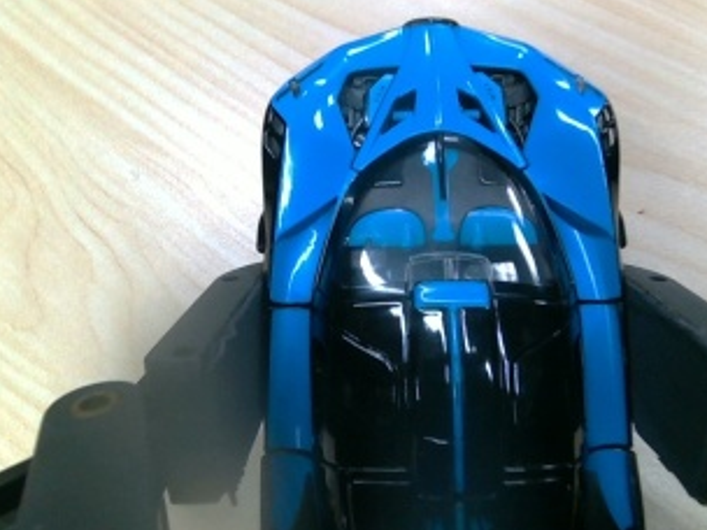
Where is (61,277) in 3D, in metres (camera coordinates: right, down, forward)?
(-0.079, 0.004, 0.143)

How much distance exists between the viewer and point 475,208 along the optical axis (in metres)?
0.078

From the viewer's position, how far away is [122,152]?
0.155 meters

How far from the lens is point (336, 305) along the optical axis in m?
0.077

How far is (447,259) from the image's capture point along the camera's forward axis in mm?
76

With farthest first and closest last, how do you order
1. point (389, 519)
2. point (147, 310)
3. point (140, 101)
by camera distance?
point (140, 101), point (147, 310), point (389, 519)

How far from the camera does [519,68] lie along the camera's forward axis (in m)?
0.084

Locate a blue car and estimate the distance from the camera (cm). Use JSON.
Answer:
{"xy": [440, 277], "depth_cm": 7.5}

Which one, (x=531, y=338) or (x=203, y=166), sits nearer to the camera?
(x=531, y=338)

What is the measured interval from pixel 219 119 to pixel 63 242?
0.056 m

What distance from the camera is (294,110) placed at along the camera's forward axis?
85 mm

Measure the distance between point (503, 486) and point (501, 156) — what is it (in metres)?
0.050

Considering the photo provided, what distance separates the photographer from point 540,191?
0.256 feet

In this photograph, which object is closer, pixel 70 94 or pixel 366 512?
pixel 366 512

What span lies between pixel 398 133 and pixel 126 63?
124mm

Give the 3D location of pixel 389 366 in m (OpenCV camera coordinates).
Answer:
(0.005, 0.015, 0.073)

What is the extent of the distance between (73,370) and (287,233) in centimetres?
8.6

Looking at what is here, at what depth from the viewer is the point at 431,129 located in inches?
3.21
